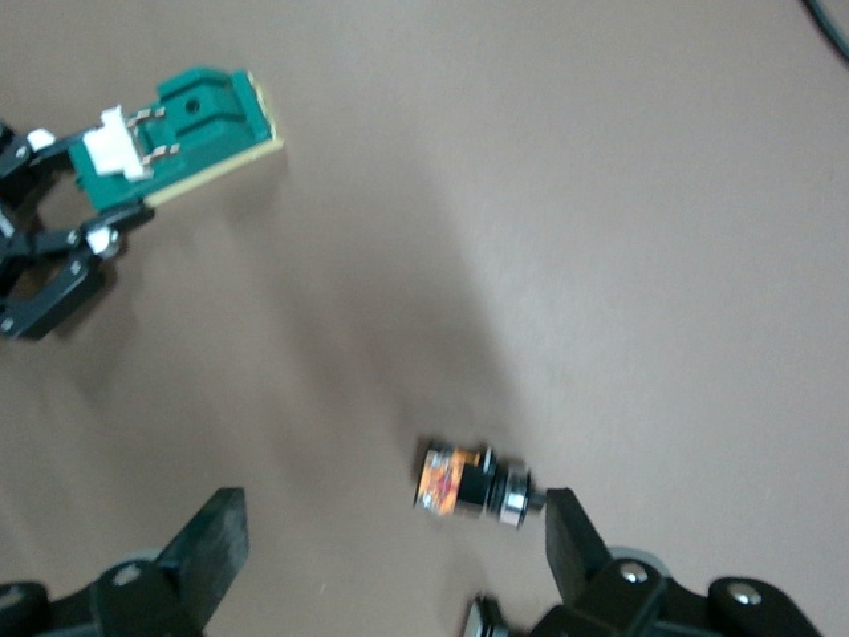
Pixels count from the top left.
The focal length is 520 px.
the small black-and-orange push-button seen at (x=476, y=485) left/right from fingers (meters; count left as positive) = -0.041
the small black-and-orange push-button seen at (x=476, y=485) approach depth from the fingertips (meters) = 0.132
